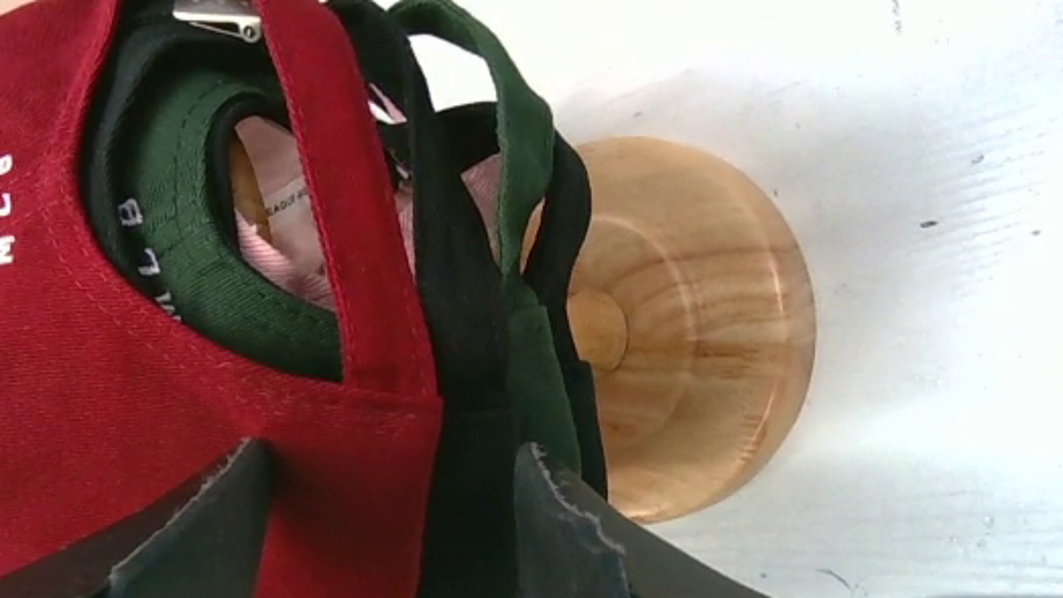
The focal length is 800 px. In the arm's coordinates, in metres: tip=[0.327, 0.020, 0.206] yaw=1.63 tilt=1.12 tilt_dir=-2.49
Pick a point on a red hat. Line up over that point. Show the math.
Red hat: pixel (29, 399)
Where the gripper would land: (391, 458)
Gap right in the picture ≈ -0.042 m
Gap up in the picture ≈ 0.011 m
Picture right, in the arm's axes = (cos(yaw), sin(yaw)) = (cos(1.63), sin(1.63)) = (-0.059, 0.998)
Picture up, in the arm's axes = (-sin(yaw), cos(yaw)) = (-0.998, -0.059)
Move = gap right * picture right + gap up * picture up = -0.042 * (-0.059, 0.998) + 0.011 * (-0.998, -0.059) = (-0.009, -0.043) m
Target = tip + move = (0.327, 0.020) + (-0.009, -0.043) = (0.318, -0.023) m
Length of the move = sqrt((-0.009)^2 + (-0.043)^2) = 0.044 m
Lined up already (within 0.02 m)? 0.044 >= 0.02, so no
